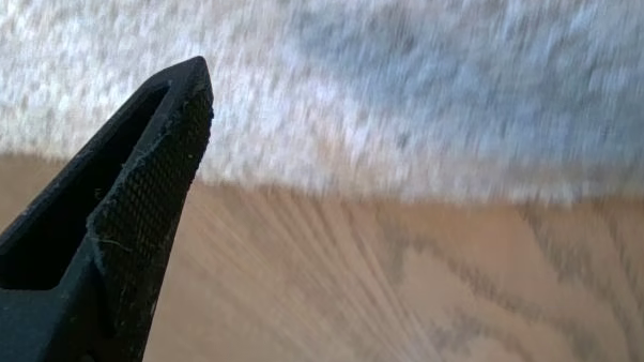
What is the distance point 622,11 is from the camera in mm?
134

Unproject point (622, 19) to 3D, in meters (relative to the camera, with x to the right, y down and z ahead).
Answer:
(0.062, -0.033, 0.136)

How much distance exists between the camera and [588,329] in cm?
27.6

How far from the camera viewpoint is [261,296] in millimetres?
348

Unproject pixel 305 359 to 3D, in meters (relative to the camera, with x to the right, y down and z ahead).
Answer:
(-0.008, 0.105, 0.426)

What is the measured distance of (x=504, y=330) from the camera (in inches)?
11.88

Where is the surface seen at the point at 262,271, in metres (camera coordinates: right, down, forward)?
(-0.025, 0.040, 0.319)

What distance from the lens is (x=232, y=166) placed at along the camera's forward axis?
0.780 ft

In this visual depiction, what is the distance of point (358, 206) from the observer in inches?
9.44

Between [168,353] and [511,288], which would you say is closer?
[511,288]

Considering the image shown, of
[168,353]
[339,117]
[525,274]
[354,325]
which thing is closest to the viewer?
[339,117]

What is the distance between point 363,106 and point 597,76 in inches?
2.52

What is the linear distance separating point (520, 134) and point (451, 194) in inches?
1.63

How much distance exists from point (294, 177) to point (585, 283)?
109 millimetres

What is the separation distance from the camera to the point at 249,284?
337 millimetres

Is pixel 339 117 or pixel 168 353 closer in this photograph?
pixel 339 117

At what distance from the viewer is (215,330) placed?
42.2 centimetres

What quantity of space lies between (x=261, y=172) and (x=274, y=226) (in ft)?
0.13

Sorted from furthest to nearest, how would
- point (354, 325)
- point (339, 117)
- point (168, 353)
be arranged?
point (168, 353) > point (354, 325) > point (339, 117)

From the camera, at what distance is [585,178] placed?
18.6cm

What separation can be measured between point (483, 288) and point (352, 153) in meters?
0.09

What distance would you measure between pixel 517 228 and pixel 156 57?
0.399ft
